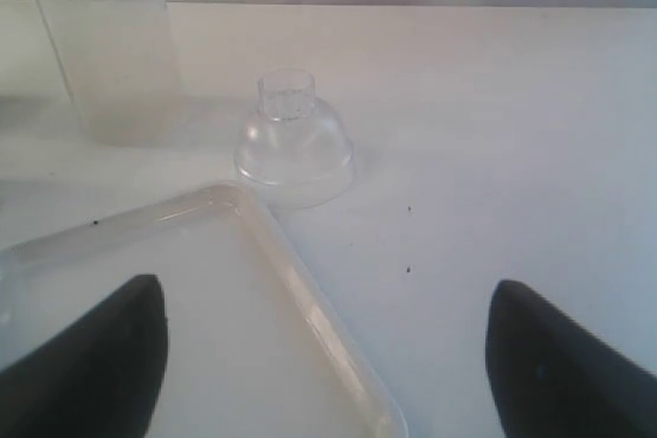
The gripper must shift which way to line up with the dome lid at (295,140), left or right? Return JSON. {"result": "left"}
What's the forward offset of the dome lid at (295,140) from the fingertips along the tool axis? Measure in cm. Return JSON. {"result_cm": 27.5}
